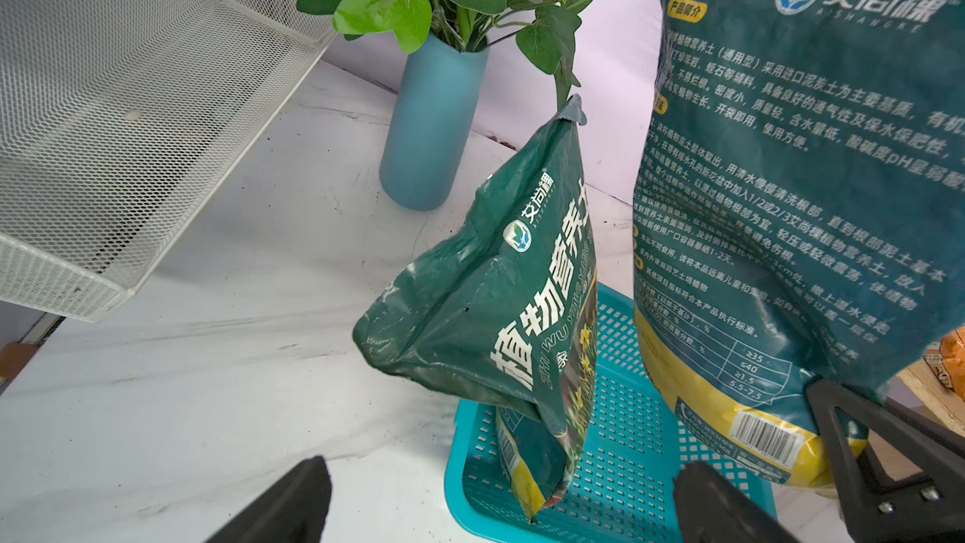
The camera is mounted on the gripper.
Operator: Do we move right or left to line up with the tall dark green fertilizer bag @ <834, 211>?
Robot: Right
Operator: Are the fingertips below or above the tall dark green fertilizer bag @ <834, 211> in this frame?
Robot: Below
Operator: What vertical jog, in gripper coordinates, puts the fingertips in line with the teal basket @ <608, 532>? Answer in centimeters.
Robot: 31 centimeters down
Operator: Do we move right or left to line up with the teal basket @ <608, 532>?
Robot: Right
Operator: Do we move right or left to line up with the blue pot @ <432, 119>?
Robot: Left
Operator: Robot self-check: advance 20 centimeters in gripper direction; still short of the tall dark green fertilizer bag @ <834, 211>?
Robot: No
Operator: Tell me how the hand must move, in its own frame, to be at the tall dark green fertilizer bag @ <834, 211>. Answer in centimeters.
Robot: 15 centimeters to the right; 4 centimeters up; 10 centimeters forward
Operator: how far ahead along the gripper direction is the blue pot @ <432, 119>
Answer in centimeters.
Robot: Around 35 centimeters
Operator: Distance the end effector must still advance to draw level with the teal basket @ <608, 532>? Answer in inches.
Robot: Around 6 inches
